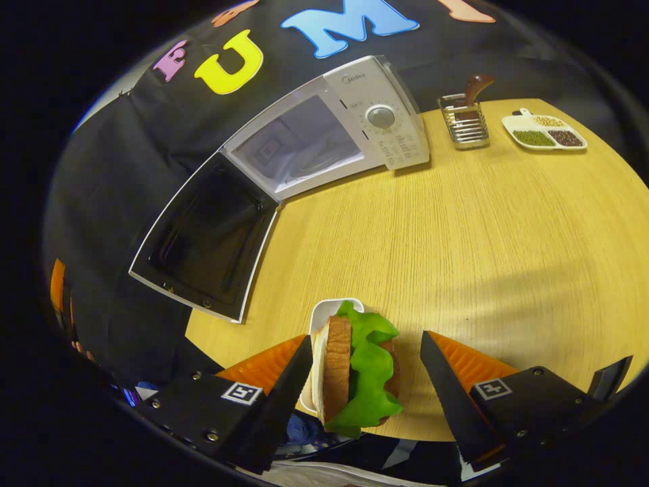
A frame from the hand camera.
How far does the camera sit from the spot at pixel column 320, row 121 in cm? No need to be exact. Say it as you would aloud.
thirty-eight centimetres
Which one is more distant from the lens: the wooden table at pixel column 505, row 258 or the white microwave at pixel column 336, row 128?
the white microwave
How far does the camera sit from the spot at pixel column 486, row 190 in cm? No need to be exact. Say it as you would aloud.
twenty-three centimetres
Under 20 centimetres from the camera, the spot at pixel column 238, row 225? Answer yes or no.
no
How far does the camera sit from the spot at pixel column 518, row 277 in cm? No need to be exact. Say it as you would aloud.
fifteen centimetres
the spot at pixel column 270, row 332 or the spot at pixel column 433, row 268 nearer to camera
the spot at pixel column 433, row 268
